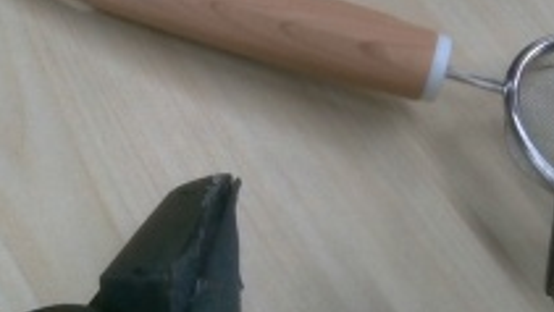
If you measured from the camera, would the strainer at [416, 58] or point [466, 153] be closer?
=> the strainer at [416, 58]
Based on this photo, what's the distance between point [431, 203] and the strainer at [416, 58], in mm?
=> 40 mm
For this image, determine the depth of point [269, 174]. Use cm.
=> 14.8 cm
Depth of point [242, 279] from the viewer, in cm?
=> 13.3 cm
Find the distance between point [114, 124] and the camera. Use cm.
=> 14.8 cm
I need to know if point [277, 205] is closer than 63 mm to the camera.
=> no
